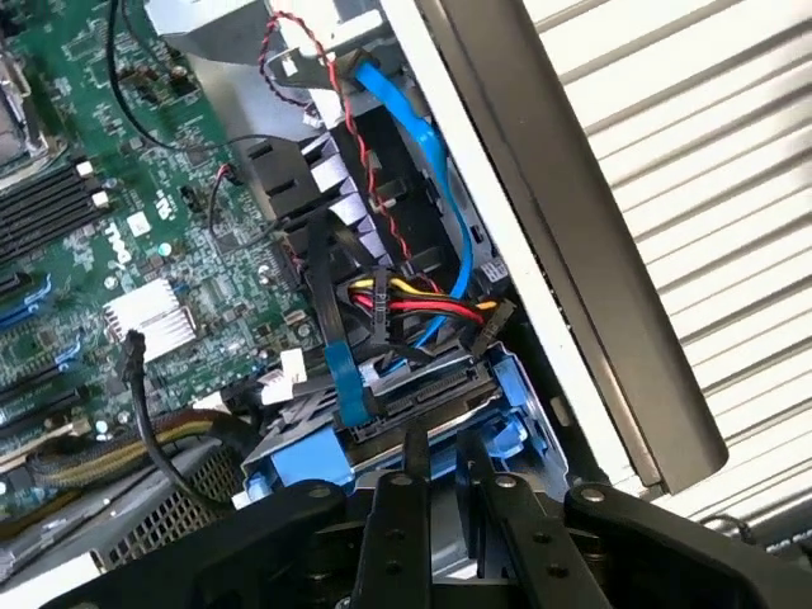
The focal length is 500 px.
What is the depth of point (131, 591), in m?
0.072
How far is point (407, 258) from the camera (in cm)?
23.6
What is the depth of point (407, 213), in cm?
24.2
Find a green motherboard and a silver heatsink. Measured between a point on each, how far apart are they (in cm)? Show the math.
Green motherboard: pixel (154, 237), depth ≈ 32.5 cm
Silver heatsink: pixel (150, 310), depth ≈ 31.8 cm
Offset in the image plane ≈ 4.7 cm
Depth offset = 32.5 - 31.8 = 0.7 cm
Total distance = sqrt(offset in the image plane^2 + depth offset^2) = sqrt(4.7^2 + 0.7^2) = 4.8 cm
